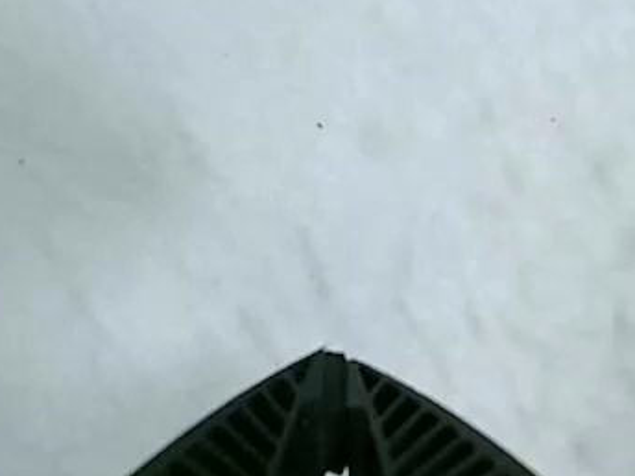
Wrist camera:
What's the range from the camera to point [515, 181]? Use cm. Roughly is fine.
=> I'd estimate 16cm.
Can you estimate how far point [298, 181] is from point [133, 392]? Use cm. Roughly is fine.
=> Roughly 6cm in a straight line.
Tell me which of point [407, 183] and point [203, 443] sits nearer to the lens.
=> Point [203, 443], it seems.
